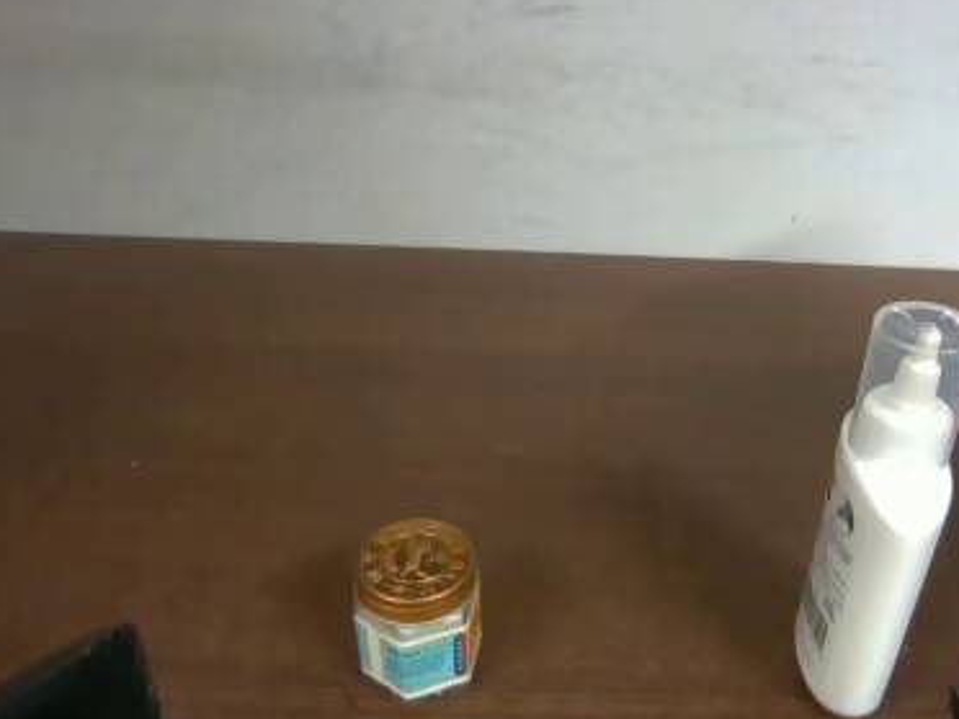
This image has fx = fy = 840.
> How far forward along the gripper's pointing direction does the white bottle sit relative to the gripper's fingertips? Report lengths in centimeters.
12.9
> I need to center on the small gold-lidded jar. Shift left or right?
left
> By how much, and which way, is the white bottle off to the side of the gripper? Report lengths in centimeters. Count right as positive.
9.3
